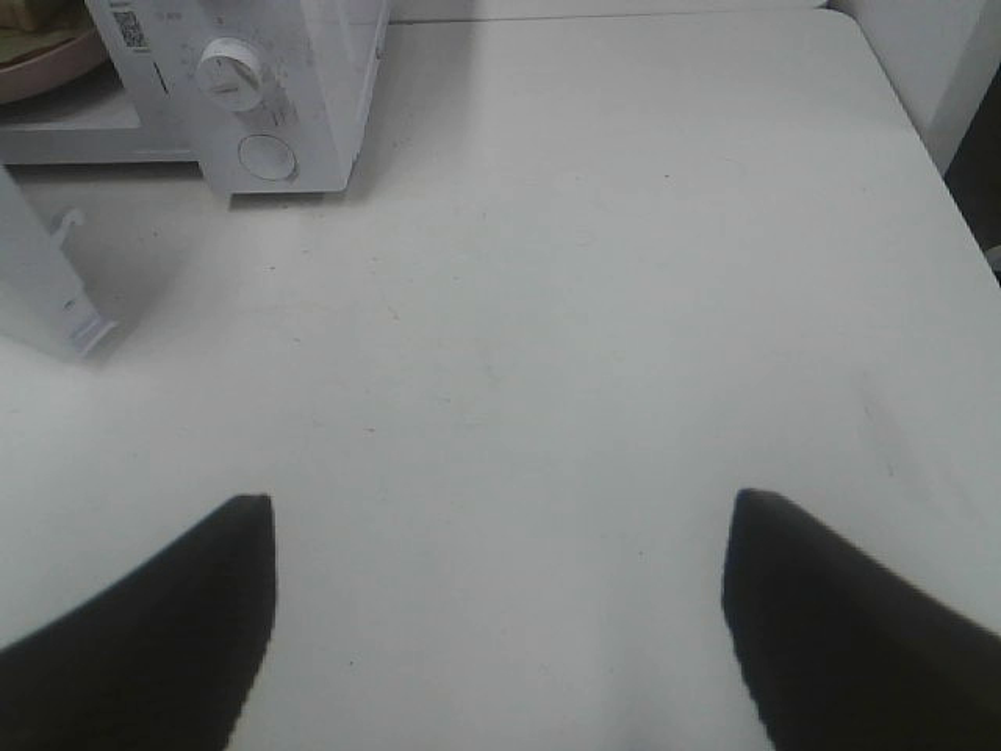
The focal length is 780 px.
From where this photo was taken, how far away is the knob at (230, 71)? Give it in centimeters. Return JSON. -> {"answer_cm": 43.5}
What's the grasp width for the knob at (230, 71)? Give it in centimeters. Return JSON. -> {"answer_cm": 3.7}
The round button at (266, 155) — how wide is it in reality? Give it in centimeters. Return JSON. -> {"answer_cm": 3.5}
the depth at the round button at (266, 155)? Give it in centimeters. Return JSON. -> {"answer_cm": 49.9}
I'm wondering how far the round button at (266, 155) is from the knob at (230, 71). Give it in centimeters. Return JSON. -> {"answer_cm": 7.1}
